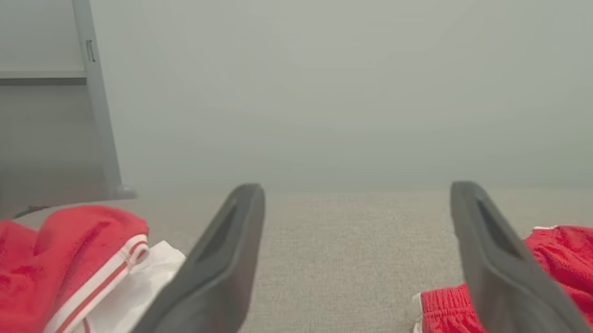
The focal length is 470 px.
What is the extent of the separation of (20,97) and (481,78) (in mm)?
2586

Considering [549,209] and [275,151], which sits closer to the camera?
[549,209]

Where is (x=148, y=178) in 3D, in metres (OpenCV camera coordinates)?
(-0.258, 0.022, 0.882)

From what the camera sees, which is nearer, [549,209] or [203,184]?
[549,209]

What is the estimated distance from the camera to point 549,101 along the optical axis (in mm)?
768

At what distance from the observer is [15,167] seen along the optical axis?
1.77 metres

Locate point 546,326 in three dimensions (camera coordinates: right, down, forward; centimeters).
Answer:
(3.6, 2.3, 6.4)

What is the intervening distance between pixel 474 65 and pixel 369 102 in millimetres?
185

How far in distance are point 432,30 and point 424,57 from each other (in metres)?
0.04

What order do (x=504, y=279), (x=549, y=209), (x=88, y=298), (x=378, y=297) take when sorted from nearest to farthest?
(x=504, y=279), (x=88, y=298), (x=378, y=297), (x=549, y=209)

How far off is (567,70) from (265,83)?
20.07 inches

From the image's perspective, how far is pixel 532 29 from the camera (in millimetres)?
726

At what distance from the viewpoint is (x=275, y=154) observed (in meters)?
0.84

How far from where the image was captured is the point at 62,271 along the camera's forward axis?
0.30 meters

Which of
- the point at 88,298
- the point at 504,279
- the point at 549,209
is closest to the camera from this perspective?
the point at 504,279

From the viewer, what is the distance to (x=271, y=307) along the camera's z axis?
13.64 inches

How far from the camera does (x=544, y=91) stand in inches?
30.00

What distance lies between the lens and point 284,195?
0.54m

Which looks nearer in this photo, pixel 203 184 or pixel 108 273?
pixel 108 273

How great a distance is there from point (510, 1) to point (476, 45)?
0.09 meters

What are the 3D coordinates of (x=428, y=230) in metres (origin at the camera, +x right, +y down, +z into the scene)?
(0.124, 0.061, 0.436)

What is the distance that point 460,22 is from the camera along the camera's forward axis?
0.73 meters

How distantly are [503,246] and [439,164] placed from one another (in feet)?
2.55
